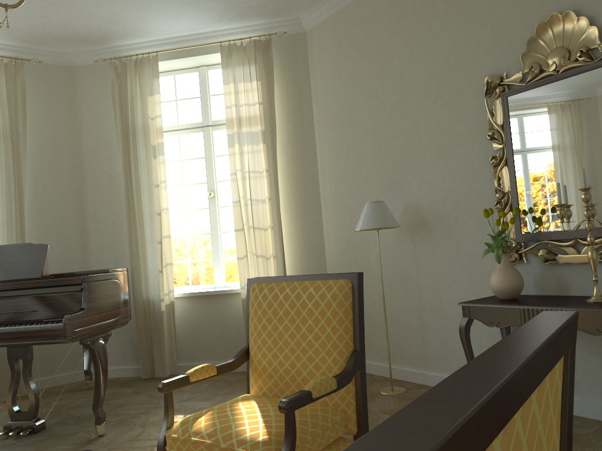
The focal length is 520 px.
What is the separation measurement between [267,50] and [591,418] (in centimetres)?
427

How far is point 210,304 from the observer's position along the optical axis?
218 inches

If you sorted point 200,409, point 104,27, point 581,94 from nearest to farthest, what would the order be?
point 581,94 → point 200,409 → point 104,27

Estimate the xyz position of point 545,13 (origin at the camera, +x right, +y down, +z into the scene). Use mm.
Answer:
(1600, -1392, 3415)

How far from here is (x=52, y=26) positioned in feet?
16.8

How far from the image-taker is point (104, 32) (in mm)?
5328

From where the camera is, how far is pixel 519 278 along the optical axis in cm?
333

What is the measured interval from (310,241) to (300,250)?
139 millimetres

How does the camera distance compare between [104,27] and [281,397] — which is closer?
[281,397]

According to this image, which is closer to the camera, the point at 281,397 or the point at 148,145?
the point at 281,397

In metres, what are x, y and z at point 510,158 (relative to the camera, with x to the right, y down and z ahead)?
(1.44, -0.46, 3.59)

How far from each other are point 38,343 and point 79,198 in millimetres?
2676

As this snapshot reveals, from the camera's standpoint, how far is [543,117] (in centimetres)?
340

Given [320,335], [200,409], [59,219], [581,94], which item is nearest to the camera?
[320,335]

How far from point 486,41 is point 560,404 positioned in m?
3.60

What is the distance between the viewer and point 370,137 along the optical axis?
4.77m

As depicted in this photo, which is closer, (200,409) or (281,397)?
(281,397)

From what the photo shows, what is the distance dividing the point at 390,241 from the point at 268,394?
8.14 ft

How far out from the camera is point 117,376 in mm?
5654

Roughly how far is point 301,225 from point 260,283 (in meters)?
2.89

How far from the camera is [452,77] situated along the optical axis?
13.2 feet

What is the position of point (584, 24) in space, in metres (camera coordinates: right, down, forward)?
(1.74, -1.23, 3.20)

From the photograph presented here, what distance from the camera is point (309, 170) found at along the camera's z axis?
542 cm
